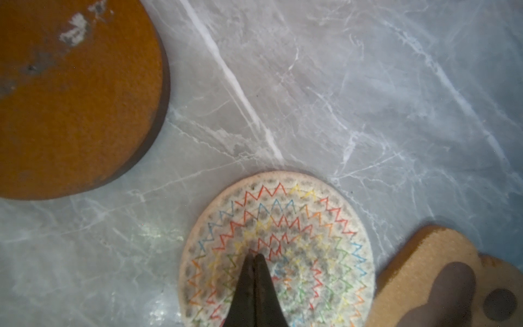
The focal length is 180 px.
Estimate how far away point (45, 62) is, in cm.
8.4
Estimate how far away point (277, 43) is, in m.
0.11
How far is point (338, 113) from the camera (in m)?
0.11
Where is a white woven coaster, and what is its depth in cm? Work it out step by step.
Pixel: (282, 223)
Opposite edges: (184, 248), (371, 248)
Span in the image = 371 - 184 = 187 px
Physical span ≈ 10.3 cm
Depth = focal length × physical span / span in the image = 180 × 10.3 / 187 = 9.9 cm
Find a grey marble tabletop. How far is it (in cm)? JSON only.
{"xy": [368, 99], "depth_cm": 11.2}
